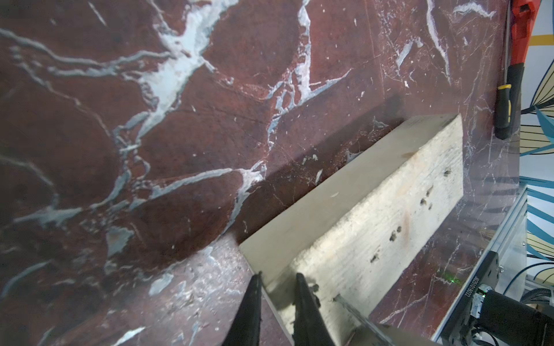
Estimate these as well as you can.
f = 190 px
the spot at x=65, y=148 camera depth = 8.2 centimetres
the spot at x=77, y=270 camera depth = 8.9 centimetres
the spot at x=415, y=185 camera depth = 13.8 centimetres
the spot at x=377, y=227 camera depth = 12.0 centimetres
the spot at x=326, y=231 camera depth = 10.1 centimetres
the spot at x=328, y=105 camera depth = 14.8 centimetres
